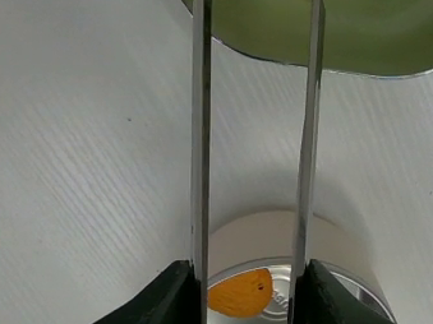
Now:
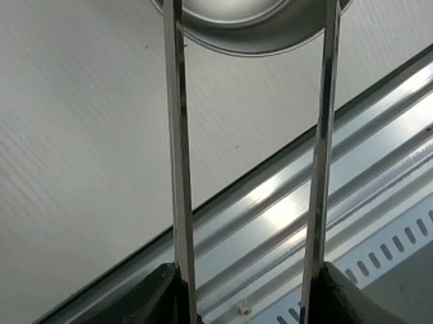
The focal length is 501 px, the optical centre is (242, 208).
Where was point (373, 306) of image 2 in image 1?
on the gripper
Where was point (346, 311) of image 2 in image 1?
on the gripper
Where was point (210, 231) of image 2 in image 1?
out of view
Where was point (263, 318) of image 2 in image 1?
out of view
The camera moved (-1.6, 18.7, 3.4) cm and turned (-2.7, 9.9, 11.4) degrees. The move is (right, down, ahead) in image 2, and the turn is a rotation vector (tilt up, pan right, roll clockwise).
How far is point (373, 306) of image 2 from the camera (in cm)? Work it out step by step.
Same point in image 1: it moves with the camera, so can't triangulate
Depth by eye ~ 10.6 cm
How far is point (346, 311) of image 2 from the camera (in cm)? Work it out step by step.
Same point in image 1: it moves with the camera, so can't triangulate
Depth by eye ~ 10.3 cm
